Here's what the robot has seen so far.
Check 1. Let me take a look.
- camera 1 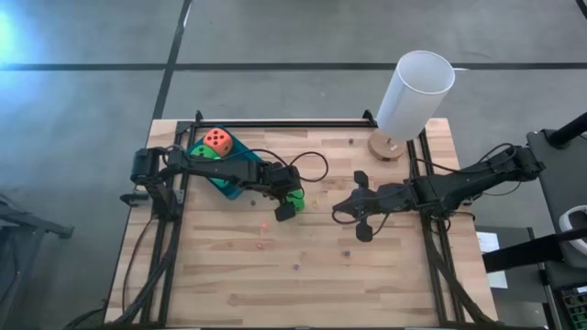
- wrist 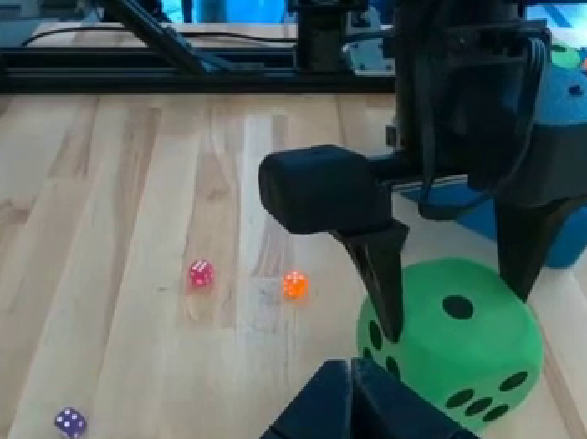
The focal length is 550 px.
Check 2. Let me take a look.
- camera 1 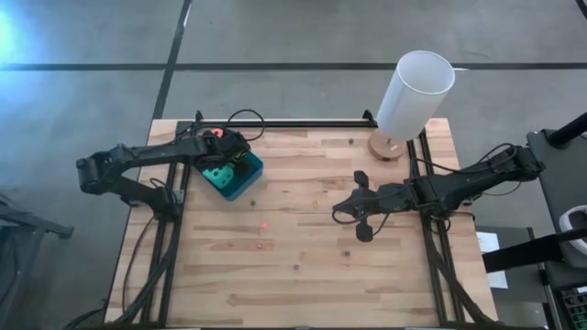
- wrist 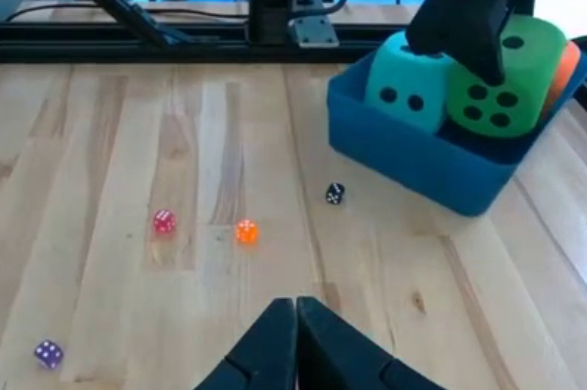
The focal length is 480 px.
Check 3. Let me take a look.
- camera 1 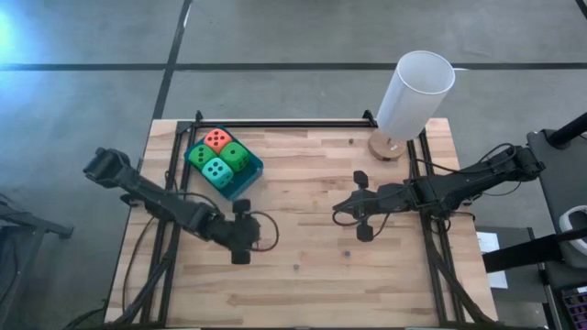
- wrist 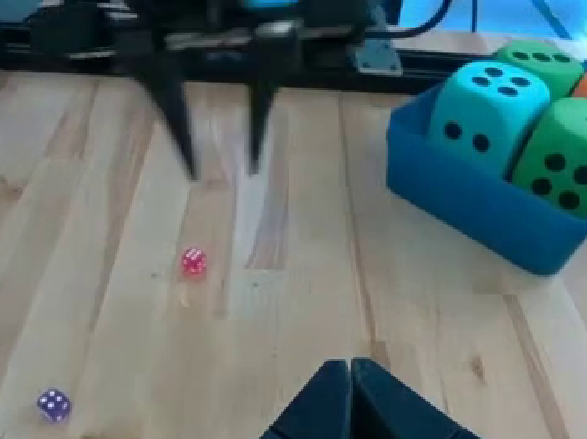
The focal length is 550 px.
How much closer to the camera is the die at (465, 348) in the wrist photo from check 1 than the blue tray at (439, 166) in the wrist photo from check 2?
150 millimeters
